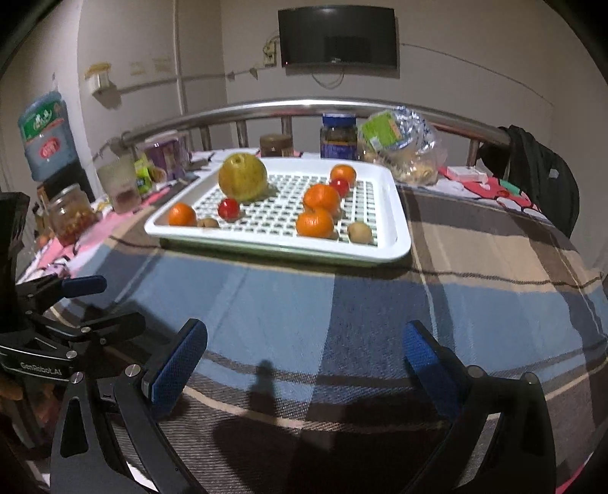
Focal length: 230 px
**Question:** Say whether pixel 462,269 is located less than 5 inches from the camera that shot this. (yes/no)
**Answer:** No

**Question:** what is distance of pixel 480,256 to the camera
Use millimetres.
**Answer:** 231 millimetres

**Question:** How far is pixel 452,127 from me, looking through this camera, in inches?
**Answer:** 17.9 inches

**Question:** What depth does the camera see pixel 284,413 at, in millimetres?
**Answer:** 127 millimetres

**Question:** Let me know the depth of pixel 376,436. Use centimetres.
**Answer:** 11.0 centimetres

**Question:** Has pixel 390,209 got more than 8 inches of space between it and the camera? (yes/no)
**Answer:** Yes

